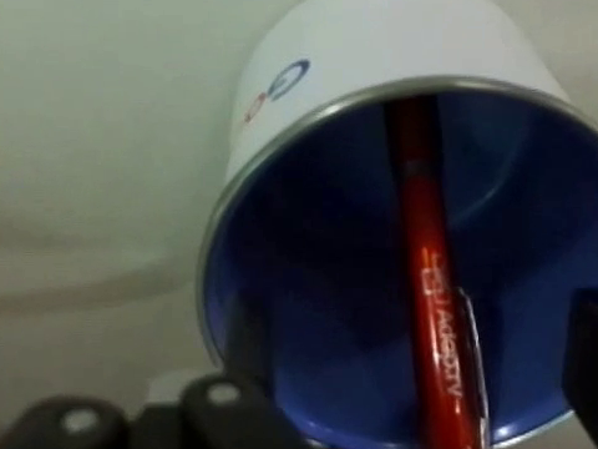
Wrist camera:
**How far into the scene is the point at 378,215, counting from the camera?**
Approx. 0.264m

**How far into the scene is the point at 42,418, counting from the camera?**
Approx. 0.115m

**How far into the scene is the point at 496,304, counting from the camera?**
Approx. 0.244m

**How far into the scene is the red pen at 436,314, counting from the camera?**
Approx. 0.207m

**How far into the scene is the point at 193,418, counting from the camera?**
Approx. 0.118m

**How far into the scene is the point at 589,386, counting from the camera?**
Approx. 0.159m

